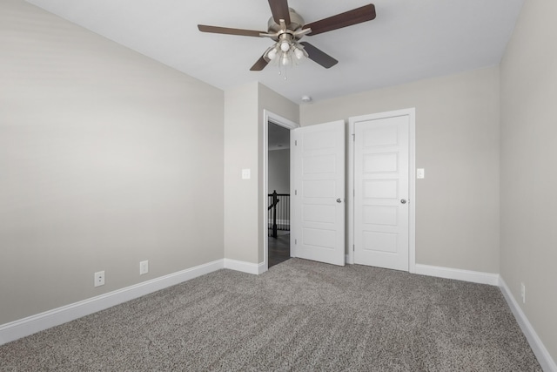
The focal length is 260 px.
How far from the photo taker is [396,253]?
3.46 m

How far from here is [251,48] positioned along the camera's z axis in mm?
2578

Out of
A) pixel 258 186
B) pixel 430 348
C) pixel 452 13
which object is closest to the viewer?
pixel 430 348

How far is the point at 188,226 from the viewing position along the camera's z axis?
3.15m

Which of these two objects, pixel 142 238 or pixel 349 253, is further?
pixel 349 253

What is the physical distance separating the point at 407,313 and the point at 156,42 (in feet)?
10.9

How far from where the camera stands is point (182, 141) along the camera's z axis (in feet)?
10.2

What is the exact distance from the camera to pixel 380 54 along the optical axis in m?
2.69

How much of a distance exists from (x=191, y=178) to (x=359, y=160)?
2277mm

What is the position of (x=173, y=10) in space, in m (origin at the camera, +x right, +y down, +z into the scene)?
(-0.82, -1.37, 2.05)

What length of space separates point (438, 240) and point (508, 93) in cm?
171

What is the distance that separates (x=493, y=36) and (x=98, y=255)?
13.2ft

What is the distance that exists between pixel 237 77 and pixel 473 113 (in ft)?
9.17

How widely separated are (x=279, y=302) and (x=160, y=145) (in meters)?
2.05

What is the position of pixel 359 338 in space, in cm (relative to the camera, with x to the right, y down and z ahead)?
(57, 108, 186)

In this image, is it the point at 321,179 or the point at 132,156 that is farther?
the point at 321,179

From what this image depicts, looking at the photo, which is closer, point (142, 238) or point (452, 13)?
point (452, 13)

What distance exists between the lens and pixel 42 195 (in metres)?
2.01

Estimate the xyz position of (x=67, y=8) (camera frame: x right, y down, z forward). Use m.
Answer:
(-1.63, -1.37, 2.04)

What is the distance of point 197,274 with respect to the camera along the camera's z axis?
3234 millimetres

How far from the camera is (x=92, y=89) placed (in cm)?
232

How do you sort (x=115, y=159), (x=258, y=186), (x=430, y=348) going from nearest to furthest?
1. (x=430, y=348)
2. (x=115, y=159)
3. (x=258, y=186)

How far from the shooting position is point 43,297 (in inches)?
79.7
